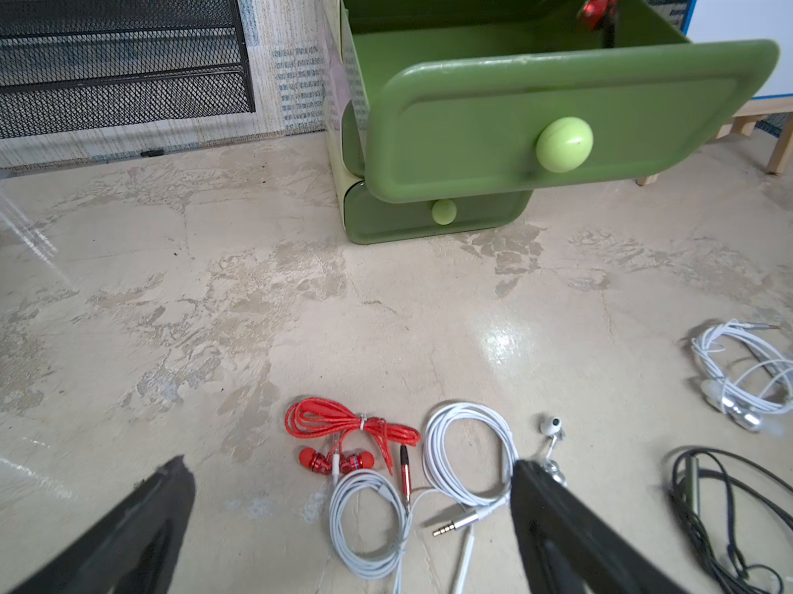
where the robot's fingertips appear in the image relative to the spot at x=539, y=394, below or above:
below
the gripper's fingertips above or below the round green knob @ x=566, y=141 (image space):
below
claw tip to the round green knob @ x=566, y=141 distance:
6.5 in
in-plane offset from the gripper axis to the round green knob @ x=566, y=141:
right by 3.9 in / up by 3.0 in
